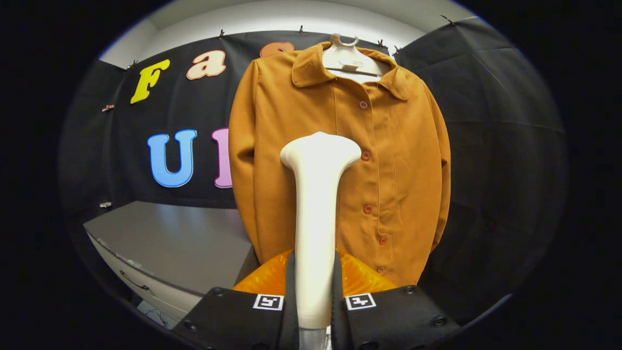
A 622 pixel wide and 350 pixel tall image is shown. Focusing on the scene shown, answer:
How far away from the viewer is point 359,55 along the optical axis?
0.288 metres

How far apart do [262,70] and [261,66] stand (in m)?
0.014

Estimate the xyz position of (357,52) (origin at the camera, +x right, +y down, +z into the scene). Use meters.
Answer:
(0.100, -0.313, 0.288)

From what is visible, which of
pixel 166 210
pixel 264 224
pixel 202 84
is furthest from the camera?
pixel 202 84

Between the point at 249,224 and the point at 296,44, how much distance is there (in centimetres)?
110.1

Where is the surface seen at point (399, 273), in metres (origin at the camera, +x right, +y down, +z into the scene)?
(0.186, 0.241, 0.283)

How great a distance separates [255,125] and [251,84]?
0.318 ft

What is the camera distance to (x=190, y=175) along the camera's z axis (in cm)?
74.0

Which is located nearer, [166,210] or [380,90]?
[380,90]

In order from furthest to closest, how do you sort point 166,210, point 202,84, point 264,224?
point 202,84, point 166,210, point 264,224

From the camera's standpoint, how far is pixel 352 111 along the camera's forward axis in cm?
27.3

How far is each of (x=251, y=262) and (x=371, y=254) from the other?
0.207 meters

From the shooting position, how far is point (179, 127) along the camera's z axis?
69.1cm

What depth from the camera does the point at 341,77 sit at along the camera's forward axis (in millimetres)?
252

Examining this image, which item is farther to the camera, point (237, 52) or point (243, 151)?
point (237, 52)

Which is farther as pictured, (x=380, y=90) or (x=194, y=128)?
(x=194, y=128)

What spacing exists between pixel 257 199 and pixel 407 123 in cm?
31.2

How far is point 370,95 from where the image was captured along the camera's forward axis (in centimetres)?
27.1

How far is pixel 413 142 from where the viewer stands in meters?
0.293

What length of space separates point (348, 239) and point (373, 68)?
0.382 m

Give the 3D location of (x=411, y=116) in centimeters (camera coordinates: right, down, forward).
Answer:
(19.7, -13.4, 29.0)

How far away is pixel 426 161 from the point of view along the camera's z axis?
0.978ft

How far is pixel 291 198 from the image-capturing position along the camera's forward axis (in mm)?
269
